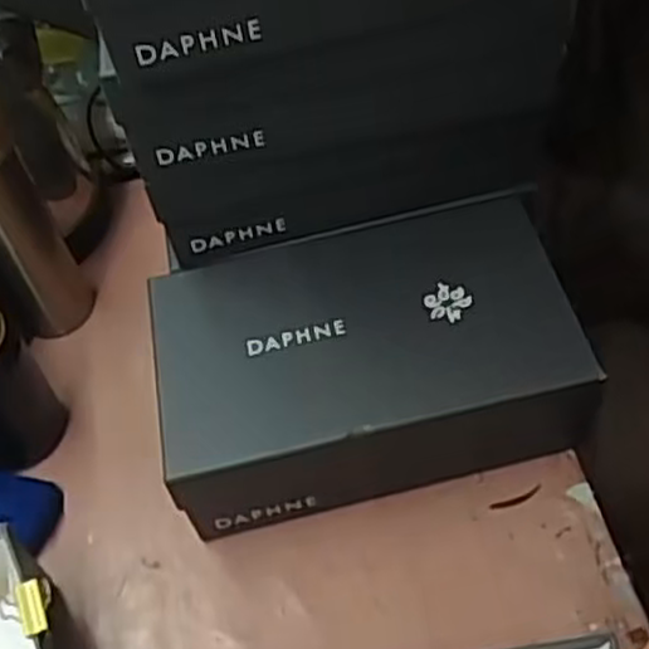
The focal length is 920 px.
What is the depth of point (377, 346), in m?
0.63
